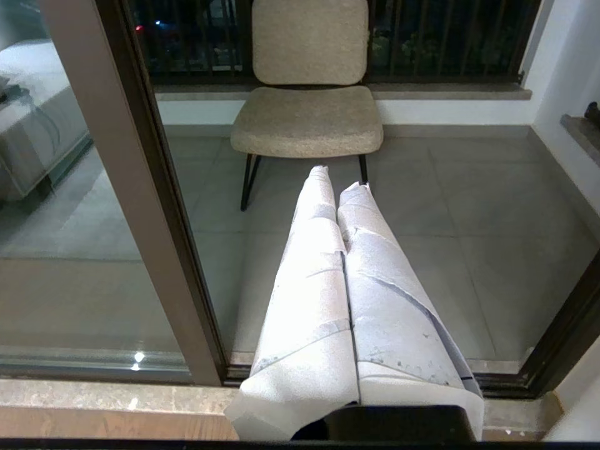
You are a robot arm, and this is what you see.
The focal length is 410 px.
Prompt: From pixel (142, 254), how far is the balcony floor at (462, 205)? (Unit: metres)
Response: 1.468 m

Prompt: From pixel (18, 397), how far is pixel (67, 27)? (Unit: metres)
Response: 1.257 m

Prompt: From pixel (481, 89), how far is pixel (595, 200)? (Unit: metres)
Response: 0.811 m

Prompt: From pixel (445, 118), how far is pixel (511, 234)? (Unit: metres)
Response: 0.868 m

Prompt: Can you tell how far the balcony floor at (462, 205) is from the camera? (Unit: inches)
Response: I'd say 73.3 in.

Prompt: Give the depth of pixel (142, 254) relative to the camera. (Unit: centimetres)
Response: I'd estimate 88.3 cm.

